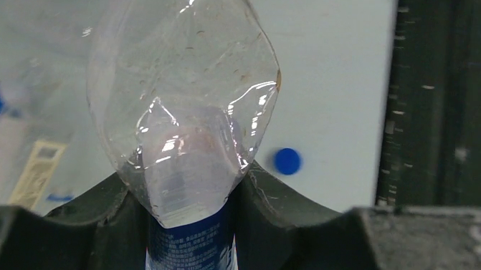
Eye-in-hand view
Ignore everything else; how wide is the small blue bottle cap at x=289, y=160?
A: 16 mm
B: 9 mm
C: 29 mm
C
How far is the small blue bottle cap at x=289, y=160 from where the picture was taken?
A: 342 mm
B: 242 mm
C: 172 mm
A
